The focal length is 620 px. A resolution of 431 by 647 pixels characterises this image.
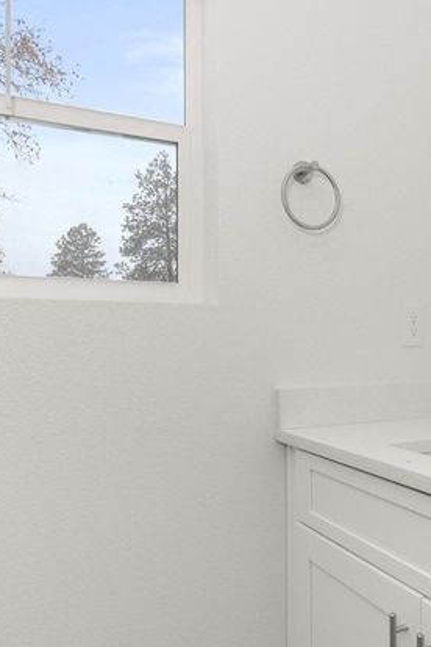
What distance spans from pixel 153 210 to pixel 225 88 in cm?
34

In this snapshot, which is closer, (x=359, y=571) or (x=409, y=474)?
(x=409, y=474)

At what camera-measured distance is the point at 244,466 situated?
153 cm

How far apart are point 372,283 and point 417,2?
0.83m

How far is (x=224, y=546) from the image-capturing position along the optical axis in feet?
4.93

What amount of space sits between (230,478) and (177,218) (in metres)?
0.67

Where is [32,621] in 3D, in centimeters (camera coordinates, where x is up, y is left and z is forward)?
(-64, 39, 135)

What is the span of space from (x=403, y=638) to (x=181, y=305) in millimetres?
852

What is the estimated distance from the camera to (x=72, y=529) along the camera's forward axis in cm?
139

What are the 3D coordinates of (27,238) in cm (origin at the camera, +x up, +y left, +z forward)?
(18, 41, 147)

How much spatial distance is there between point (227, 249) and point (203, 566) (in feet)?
2.54

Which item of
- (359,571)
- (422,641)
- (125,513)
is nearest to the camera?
(422,641)

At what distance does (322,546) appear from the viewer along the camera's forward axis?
1.37 m

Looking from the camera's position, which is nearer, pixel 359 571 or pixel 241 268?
pixel 359 571

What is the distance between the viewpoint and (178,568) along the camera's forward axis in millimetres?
1463

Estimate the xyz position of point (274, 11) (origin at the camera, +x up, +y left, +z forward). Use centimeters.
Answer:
(78, -16, 161)

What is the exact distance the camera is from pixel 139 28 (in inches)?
63.0

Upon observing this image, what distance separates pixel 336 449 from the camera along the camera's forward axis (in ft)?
4.18

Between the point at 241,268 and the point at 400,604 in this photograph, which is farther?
the point at 241,268

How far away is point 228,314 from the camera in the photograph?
5.00 feet

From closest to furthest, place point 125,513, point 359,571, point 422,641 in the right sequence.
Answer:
point 422,641 → point 359,571 → point 125,513

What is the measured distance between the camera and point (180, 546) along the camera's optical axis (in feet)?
4.81

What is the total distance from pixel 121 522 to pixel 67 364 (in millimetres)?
379
